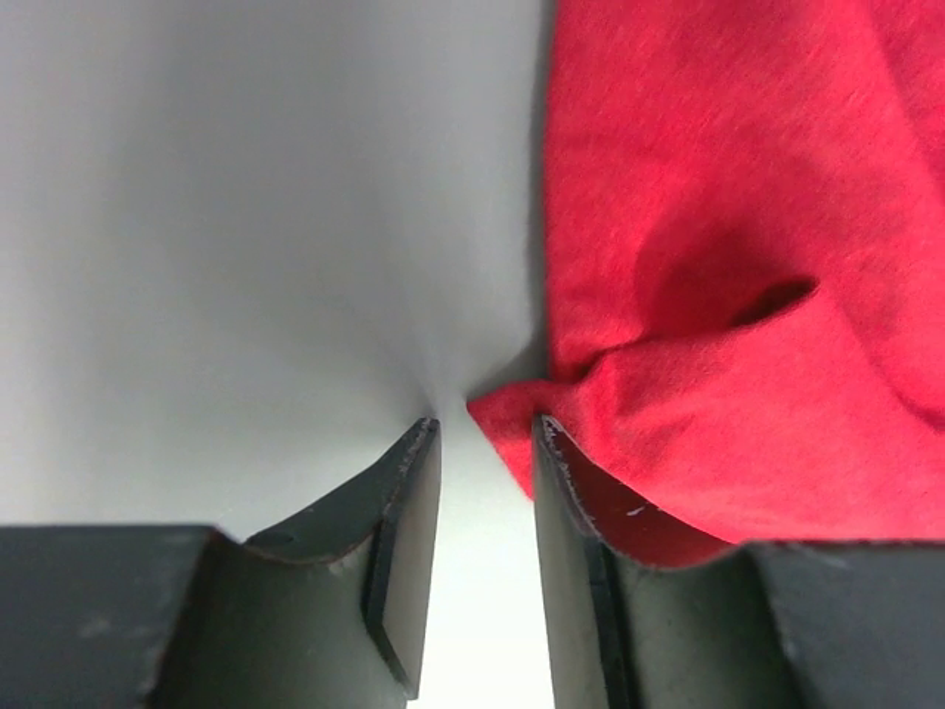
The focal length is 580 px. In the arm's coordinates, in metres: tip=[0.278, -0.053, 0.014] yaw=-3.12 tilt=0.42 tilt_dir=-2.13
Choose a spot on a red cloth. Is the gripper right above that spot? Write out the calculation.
Red cloth: at (746, 148)
Where the gripper would land: (481, 422)
Gap right in the image ~ 0.057 m
Gap up in the image ~ 0.068 m
Image right, in the arm's axes = (cos(yaw), sin(yaw)) = (cos(-3.12), sin(-3.12)) = (-1.000, -0.022)
Image up, in the arm's axes = (-sin(yaw), cos(yaw)) = (0.022, -1.000)
Move = gap right * image right + gap up * image up = 0.057 * (-1.000, -0.022) + 0.068 * (0.022, -1.000) = (-0.056, -0.069) m
Target = tip + move = (0.278, -0.053) + (-0.056, -0.069) = (0.222, -0.122) m
Distance to move = sqrt((-0.056)**2 + (-0.069)**2) = 0.089 m
Lined up (within 0.02 m)? 0.089 >= 0.02, so no
